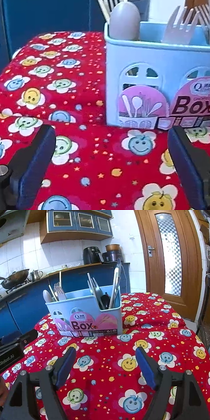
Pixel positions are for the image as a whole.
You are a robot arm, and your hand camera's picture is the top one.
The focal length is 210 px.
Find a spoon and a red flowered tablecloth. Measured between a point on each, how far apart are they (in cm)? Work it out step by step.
Spoon: pixel (125, 20), depth ~ 17.4 cm
Red flowered tablecloth: pixel (91, 167), depth ~ 18.5 cm
Offset across the image ~ 13.8 cm
Depth offset = 18.5 - 17.4 = 1.1 cm
Distance = sqrt(offset across the image**2 + depth offset**2) = sqrt(13.8**2 + 1.1**2) = 13.8 cm
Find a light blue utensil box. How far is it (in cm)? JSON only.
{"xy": [181, 79], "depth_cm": 20.1}
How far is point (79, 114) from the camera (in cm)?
27.2
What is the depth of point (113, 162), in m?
0.192
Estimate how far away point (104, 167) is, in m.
0.185
